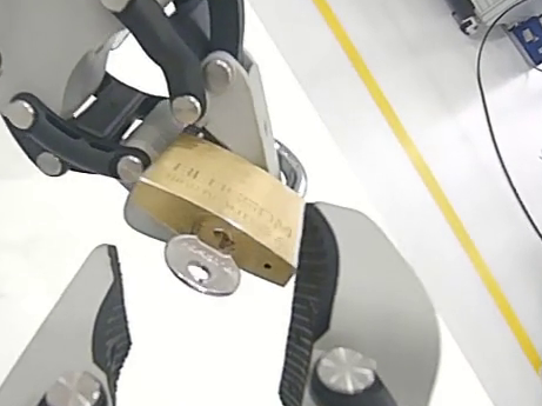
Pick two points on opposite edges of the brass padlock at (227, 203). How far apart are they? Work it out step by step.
Real size ≈ 2.8 cm
Opposite edges: (206, 243), (249, 162)
Size in pixels = √((249 - 206)² + (243 - 162)²) = 92 px
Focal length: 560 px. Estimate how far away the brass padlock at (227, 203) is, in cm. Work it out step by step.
Distance from the camera = focal length · real size / size in pixels = 560 · 2.8 / 92 = 17.0 cm
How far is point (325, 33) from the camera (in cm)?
205.7
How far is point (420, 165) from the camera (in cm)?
208.6
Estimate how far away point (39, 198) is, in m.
0.34
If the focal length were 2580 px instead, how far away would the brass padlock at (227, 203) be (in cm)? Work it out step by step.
Distance from the camera = focal length · real size / size in pixels = 2580 · 2.8 / 92 = 78.5 cm
